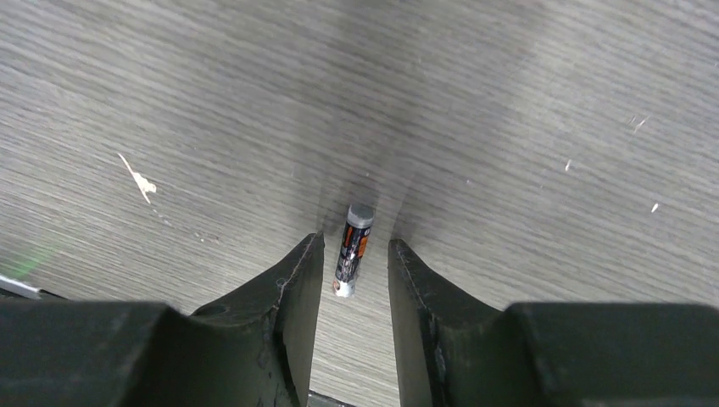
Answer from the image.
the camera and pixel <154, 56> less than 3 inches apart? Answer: no
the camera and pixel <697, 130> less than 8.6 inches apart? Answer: yes
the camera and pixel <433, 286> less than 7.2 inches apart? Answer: yes
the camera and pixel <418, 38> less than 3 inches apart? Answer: no
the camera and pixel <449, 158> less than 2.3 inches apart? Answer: no
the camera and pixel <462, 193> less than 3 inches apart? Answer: no
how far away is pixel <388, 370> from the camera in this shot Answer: 7.5 inches
